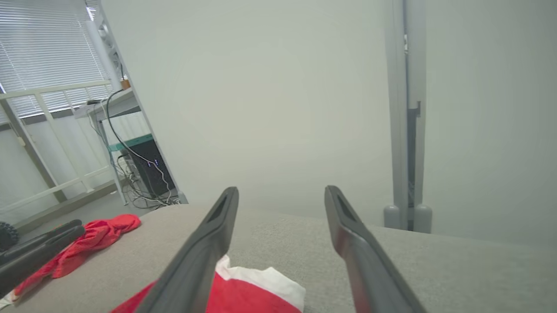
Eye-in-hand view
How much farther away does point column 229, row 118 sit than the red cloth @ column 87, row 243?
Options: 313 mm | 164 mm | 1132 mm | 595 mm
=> 313 mm
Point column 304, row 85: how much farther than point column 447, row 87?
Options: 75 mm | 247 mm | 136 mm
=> 136 mm
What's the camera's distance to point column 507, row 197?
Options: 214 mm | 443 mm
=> 443 mm
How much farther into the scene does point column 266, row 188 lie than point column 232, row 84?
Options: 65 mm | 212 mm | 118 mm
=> 118 mm
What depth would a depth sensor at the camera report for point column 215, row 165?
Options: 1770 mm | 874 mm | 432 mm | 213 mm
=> 874 mm
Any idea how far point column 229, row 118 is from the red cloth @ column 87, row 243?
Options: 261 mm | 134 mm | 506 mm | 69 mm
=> 506 mm
